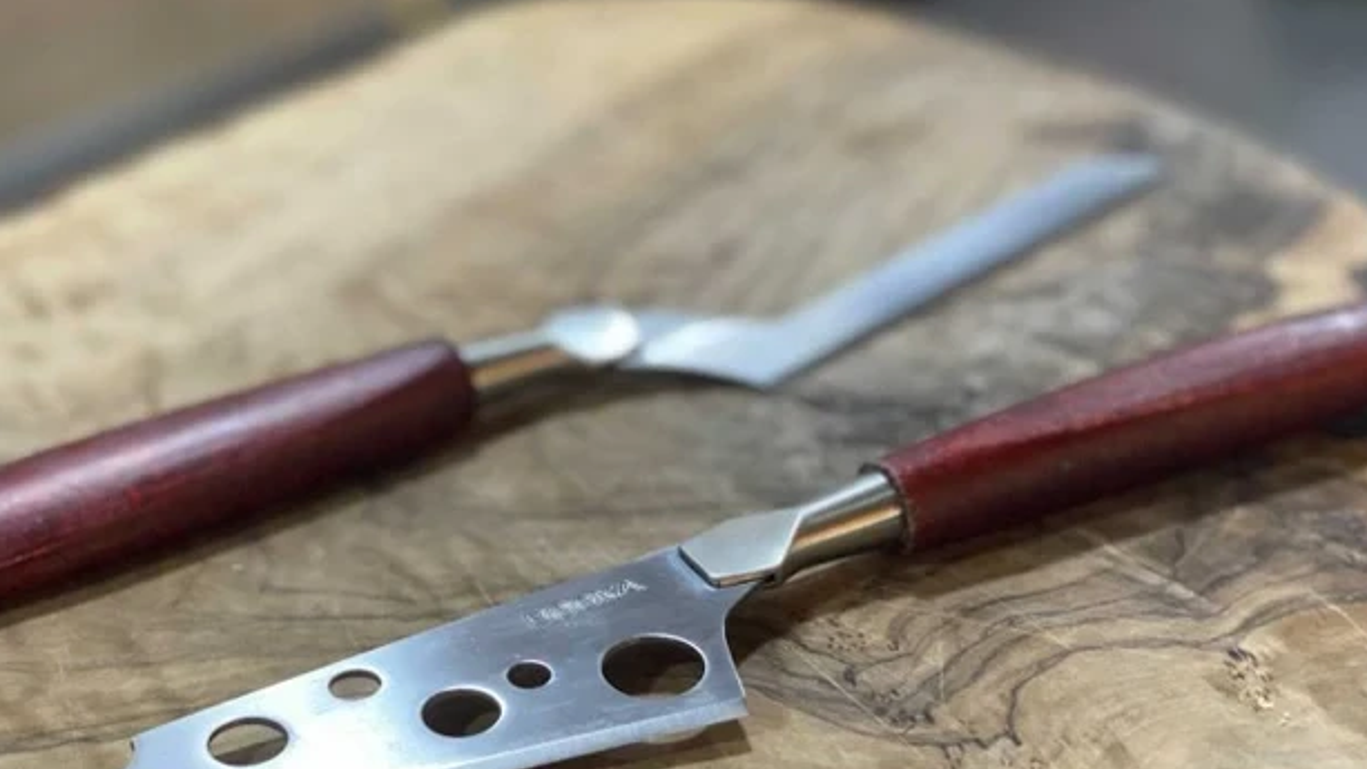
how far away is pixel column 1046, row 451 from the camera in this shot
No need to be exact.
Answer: 0.37 meters
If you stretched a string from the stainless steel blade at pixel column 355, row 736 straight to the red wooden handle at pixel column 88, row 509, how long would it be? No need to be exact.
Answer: 0.06 meters
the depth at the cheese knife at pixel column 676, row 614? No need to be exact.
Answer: 0.34 meters
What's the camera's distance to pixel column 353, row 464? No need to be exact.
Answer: 0.38 meters
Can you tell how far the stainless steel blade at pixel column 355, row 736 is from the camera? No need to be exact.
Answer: 0.33 meters
